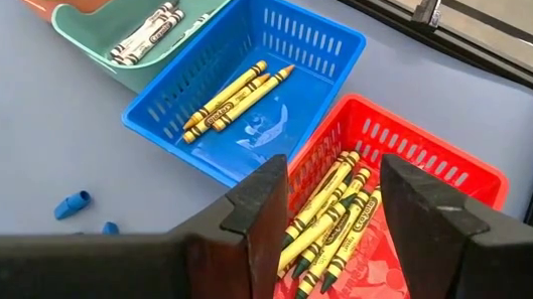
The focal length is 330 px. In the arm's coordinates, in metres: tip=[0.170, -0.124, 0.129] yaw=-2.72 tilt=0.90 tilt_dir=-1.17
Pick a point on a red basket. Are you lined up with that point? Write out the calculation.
Red basket: pixel (360, 128)
Where the gripper would land, going straight down: (314, 240)
Gap right in the picture: about 0.033 m
Gap up in the picture: about 0.074 m
Picture right, in the arm's axes = (cos(yaw), sin(yaw)) = (cos(-2.72), sin(-2.72)) = (-0.912, -0.409)
Picture up, in the arm's axes = (-sin(yaw), cos(yaw)) = (0.409, -0.912)
Move = gap right * picture right + gap up * picture up = 0.033 * (-0.912, -0.409) + 0.074 * (0.409, -0.912) = (0.000, -0.081) m
Goal = tip + move = (0.170, -0.124) + (0.000, -0.081) = (0.170, -0.205) m
Distance to move = sqrt(0.000^2 + (-0.081)^2) = 0.081 m
Lined up (within 0.02 m)? 0.081 >= 0.02, so no
